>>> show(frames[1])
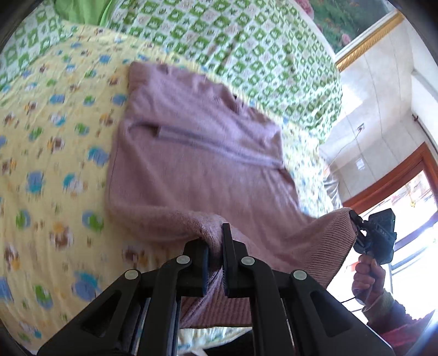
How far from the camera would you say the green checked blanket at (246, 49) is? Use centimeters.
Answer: 44.0 centimeters.
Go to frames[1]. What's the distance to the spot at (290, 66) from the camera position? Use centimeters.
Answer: 51.7 centimeters.
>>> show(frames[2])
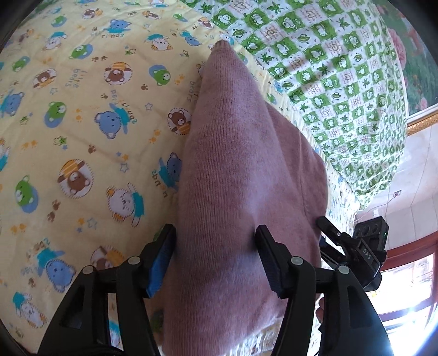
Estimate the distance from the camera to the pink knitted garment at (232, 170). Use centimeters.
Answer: 11.8 centimeters.
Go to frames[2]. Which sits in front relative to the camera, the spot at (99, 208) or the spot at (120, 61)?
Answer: The spot at (99, 208).
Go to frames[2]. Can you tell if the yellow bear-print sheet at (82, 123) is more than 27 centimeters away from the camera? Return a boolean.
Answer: False
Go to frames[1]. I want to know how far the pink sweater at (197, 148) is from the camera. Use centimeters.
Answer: 33.7 centimeters.
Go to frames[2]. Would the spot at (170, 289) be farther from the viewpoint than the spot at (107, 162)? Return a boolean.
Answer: False
